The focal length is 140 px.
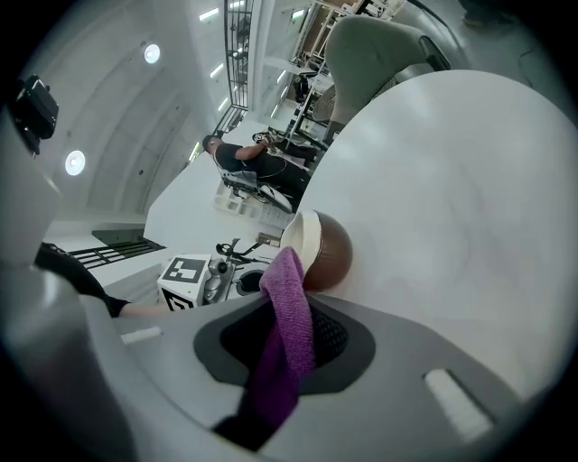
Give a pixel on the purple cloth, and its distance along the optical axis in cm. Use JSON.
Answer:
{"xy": [286, 334], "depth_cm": 7.6}

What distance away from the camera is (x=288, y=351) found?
0.073 meters

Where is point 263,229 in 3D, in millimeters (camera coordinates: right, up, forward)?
(-555, -72, 2993)

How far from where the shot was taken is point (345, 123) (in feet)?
1.659

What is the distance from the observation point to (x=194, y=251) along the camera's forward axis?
260.3 centimetres

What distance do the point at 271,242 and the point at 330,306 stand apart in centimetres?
269.1

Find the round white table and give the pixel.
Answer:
(452,180)

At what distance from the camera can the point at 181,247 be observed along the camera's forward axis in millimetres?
2554

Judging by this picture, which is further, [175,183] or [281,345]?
[175,183]

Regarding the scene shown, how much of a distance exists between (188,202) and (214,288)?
3.398m

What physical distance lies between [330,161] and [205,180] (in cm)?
342.3

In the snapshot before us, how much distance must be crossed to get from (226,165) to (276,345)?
1382 millimetres

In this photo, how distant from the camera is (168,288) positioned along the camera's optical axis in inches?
5.34

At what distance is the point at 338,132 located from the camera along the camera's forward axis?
52.9cm

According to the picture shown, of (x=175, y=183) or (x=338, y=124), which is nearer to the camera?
(x=338, y=124)

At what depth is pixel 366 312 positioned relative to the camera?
0.222ft

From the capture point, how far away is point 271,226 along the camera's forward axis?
3.029 m

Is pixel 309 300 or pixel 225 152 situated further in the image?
pixel 225 152

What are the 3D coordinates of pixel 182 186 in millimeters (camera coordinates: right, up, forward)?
(-2522, 960, 2735)
